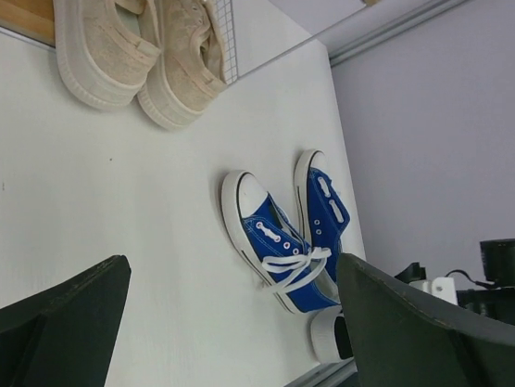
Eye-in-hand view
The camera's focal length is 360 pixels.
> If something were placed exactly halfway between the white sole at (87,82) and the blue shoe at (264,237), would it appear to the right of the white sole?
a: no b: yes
b: yes
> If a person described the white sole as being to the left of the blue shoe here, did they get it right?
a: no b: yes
b: yes
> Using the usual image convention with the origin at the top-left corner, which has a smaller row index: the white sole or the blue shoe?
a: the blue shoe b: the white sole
b: the white sole
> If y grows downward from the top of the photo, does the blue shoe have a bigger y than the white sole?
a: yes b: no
a: yes
